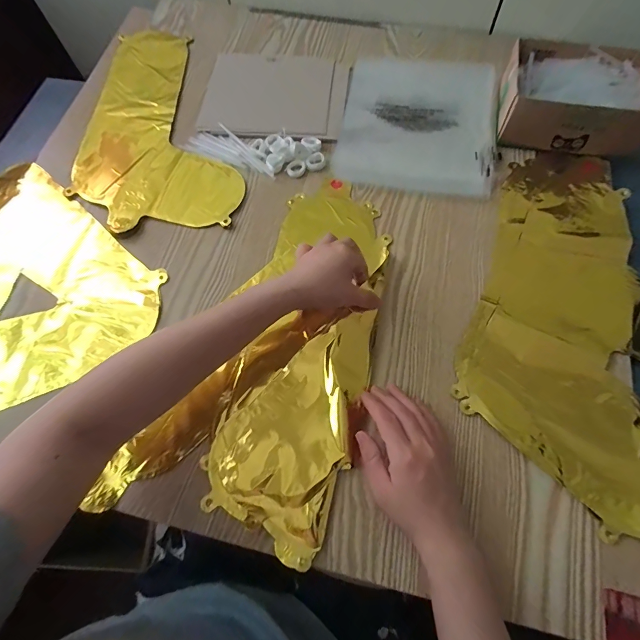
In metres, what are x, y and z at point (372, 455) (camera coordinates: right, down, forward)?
(0.048, 0.122, 0.333)

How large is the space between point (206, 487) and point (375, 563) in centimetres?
17.3

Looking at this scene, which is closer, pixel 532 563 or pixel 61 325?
pixel 532 563

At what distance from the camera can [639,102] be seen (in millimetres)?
472

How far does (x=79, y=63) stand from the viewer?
870 millimetres

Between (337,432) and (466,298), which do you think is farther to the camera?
(466,298)

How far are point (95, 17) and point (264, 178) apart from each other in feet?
2.309

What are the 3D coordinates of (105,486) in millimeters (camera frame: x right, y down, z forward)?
(-211, 163, 363)

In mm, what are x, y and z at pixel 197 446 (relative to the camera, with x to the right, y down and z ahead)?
(-126, 130, 379)

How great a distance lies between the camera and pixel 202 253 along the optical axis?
47.2 cm

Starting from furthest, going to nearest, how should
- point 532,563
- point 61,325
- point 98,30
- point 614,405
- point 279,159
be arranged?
point 98,30, point 279,159, point 61,325, point 614,405, point 532,563

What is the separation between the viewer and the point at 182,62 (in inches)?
24.38

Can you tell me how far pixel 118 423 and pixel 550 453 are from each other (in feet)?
1.292

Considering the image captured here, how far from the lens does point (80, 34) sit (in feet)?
2.748

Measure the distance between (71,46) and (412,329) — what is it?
1.015 m

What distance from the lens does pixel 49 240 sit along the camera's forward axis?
19.68 inches

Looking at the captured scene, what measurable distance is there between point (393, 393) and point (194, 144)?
461 mm

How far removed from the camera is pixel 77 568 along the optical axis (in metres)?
0.774

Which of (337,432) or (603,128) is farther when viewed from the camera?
(603,128)

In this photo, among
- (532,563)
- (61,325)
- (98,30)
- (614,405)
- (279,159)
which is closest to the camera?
(532,563)

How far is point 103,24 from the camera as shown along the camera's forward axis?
837 mm

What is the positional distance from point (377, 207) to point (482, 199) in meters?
0.135

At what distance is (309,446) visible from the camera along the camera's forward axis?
36.8cm
